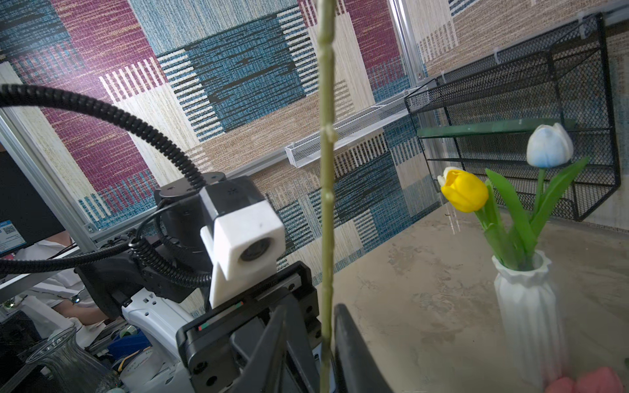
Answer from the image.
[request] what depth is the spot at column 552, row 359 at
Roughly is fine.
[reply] Approx. 0.28 m
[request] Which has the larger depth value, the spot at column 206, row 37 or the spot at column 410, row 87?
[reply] The spot at column 410, row 87
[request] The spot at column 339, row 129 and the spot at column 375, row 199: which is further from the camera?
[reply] The spot at column 375, row 199
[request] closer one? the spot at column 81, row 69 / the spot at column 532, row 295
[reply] The spot at column 532, row 295
